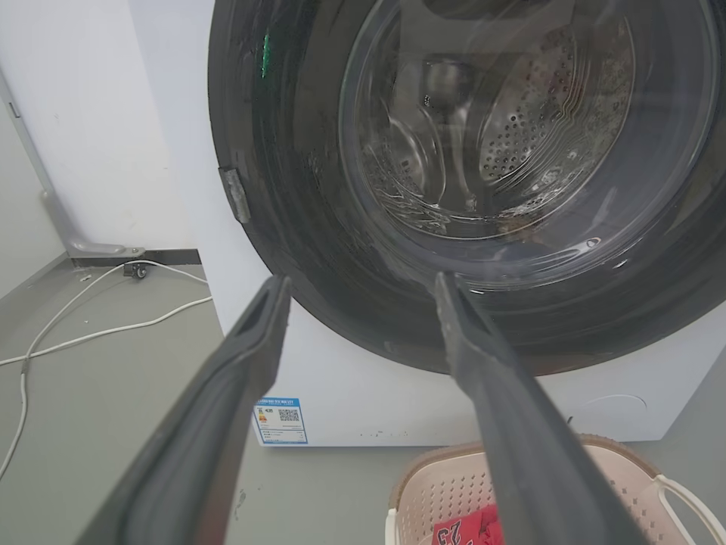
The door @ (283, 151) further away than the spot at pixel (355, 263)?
no
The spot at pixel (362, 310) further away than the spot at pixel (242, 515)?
no
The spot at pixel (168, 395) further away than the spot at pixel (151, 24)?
yes
